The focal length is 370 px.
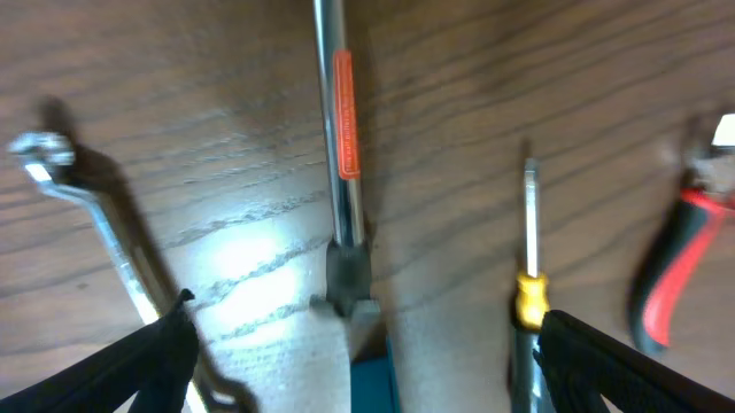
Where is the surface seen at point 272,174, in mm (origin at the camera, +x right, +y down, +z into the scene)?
(-34, -11, 138)

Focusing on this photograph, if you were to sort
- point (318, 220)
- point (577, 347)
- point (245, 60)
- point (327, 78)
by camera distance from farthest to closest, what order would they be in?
point (318, 220), point (245, 60), point (327, 78), point (577, 347)

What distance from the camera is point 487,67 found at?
0.420 feet

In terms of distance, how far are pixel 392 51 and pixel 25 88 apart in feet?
0.398

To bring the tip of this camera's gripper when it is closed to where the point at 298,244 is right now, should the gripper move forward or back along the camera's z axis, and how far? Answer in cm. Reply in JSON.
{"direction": "forward", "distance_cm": 5.6}

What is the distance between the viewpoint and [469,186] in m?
0.145

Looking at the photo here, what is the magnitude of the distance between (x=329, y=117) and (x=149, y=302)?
0.350ft

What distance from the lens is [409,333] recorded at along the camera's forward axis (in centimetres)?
17.2

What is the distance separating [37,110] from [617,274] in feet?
0.776

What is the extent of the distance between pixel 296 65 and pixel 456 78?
0.179ft

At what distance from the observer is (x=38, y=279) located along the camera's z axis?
0.149 meters

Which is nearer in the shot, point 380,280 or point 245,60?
point 245,60

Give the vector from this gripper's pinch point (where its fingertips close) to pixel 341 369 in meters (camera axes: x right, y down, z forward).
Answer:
(-0.011, 0.045, 0.084)

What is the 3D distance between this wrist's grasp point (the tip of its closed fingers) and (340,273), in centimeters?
2.4

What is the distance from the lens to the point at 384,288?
0.529ft

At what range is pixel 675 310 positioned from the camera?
17.6 centimetres

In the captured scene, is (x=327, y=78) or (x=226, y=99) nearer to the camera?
(x=327, y=78)

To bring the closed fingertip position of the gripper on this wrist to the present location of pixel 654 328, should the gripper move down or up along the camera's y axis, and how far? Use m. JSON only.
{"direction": "down", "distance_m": 0.020}

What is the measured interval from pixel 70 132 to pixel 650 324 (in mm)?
243

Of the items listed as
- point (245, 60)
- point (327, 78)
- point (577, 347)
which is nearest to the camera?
point (577, 347)

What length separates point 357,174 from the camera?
0.109 metres

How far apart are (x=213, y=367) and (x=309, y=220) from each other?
90 millimetres

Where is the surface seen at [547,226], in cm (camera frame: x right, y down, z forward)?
(7.6, 0.9, 15.4)

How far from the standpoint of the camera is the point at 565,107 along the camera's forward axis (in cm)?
13.5

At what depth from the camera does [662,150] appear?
14.4 centimetres

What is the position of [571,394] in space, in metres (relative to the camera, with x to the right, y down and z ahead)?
(0.046, 0.042, 0.082)

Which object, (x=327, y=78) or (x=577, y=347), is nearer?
(x=577, y=347)
